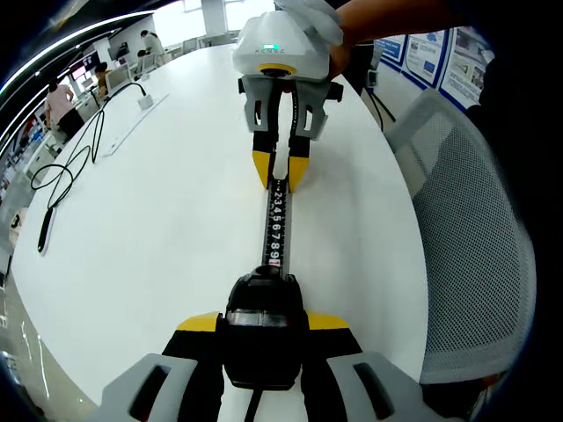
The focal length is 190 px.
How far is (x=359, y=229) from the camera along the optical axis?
0.654ft

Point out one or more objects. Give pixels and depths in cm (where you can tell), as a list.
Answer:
- black tape measure case (264,338): 7.6 cm
- mesh chair (474,229)

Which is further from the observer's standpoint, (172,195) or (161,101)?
(161,101)

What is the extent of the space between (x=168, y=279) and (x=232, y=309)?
0.123 m

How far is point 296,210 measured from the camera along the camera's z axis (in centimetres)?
21.2

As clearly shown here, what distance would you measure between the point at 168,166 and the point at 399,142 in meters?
0.432

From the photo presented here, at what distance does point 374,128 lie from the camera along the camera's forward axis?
0.303m

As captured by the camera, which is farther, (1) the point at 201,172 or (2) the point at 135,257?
(1) the point at 201,172

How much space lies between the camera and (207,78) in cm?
46.8

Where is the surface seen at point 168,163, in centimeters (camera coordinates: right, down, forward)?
(-16.1, -9.3, 25.9)

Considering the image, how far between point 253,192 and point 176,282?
0.139 meters

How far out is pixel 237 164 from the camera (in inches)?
9.80

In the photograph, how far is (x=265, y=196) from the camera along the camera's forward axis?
8.76 inches

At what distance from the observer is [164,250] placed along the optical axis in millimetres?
191

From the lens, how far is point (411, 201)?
218 millimetres

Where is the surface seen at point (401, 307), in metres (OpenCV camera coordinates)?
(0.150, 0.097, 0.153)

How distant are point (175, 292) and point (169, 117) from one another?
1.266 feet
